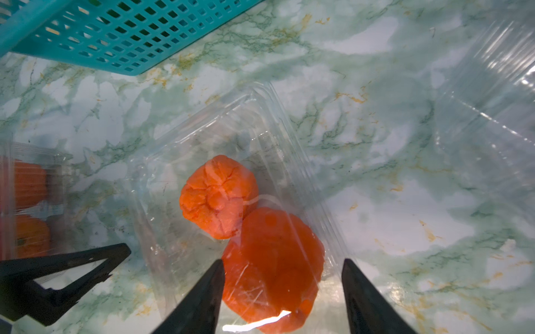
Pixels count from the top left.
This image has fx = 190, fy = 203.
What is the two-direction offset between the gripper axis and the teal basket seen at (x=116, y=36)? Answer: Left 14.8cm / up 10.8cm.
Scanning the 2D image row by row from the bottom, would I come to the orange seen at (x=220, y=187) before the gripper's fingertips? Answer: No.
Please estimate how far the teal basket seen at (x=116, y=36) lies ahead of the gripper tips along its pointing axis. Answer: 13.5cm.
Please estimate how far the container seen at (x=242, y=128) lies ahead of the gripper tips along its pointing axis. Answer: 13.0cm.
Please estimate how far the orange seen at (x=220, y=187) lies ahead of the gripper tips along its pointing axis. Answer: 6.0cm.
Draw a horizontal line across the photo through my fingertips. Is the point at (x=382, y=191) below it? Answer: No.
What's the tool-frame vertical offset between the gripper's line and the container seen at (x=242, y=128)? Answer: Up 3.1cm.
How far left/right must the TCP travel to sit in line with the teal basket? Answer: Left 14.8cm.
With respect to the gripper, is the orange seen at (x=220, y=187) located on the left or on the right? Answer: Left.
